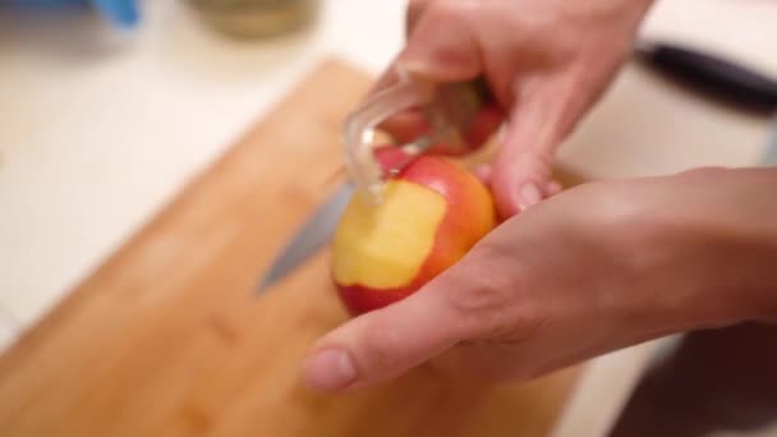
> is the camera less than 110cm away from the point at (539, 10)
yes
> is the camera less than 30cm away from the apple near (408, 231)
no
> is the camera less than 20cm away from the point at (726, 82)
no
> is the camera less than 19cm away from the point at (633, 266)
no
